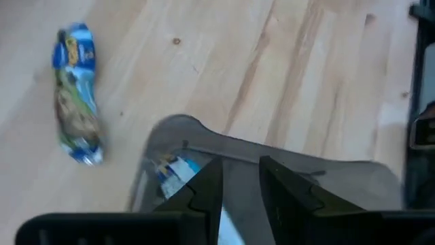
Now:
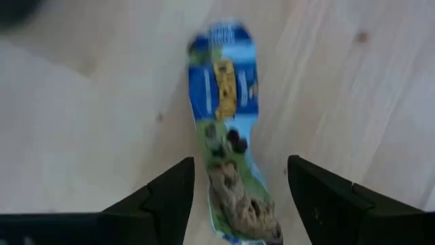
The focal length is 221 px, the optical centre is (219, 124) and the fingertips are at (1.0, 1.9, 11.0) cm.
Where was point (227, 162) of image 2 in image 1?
[64, 89]
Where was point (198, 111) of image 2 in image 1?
[55, 63]
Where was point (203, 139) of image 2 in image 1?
[52, 78]
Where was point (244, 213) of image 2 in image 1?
[73, 122]
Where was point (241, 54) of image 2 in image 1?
[81, 36]
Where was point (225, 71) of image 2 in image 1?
[71, 43]
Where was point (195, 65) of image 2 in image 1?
[57, 42]
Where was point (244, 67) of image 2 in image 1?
[83, 42]
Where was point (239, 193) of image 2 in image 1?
[70, 108]
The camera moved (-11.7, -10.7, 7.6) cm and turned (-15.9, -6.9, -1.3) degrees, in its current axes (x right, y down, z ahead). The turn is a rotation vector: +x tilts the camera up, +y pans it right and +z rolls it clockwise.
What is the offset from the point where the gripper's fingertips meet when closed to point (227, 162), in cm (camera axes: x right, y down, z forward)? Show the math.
Same point in image 1: (64, 89)
Lens distortion: small
With the camera's turn undone = (64, 89) rotated by (15.9, 6.9, 1.3) degrees = (91, 23)
Disparity in y = 23 - 162 = -139 px
Pixels from centre = 23 - 124 = -101 px
Depth = (focal length * move down - pixels from centre * move ahead) / disparity = (221 * (-10.7) - (-101) * 7.6) / (-139) = (-2364.7 - (-767.6)) / (-139) = -1597.1 / (-139) = 11.5 cm
Right of the camera = (x - centre x) * depth / focal length = (227 - 219) * 11.5 / 221 = 0.4 cm
Down from the camera = (y - centre y) * depth / focal length = (162 - 124) * 11.5 / 221 = 2.0 cm
From the fingertips = (right, down, depth) - fingertips = (0.4, 2.0, 11.5) - (1.0, 1.9, 11.0) = (-0.6, 0.1, 0.5) cm
Is that point where the fingertips would close? yes
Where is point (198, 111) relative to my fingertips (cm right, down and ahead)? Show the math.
Same point in image 1: (55, 63)
Lens distortion: small
With the camera's turn undone = (55, 63) rotated by (15.9, 6.9, 1.3) degrees = (78, -6)
Disparity in x = 78 - 198 = -120 px
Pixels from centre = 78 - 219 = -141 px
Depth = (focal length * move right - pixels from centre * move ahead) / disparity = (221 * (-11.7) - (-141) * 7.6) / (-120) = (-2585.7 - (-1071.6)) / (-120) = -1514.1 / (-120) = 12.6 cm
Right of the camera = (x - centre x) * depth / focal length = (198 - 219) * 12.6 / 221 = -1.2 cm
Down from the camera = (y - centre y) * depth / focal length = (111 - 124) * 12.6 / 221 = -0.7 cm
From the fingertips = (right, down, depth) - fingertips = (-1.2, -0.7, 12.6) - (1.0, 1.9, 11.0) = (-2.2, -2.6, 1.6) cm
Is that point where the fingertips would close? no
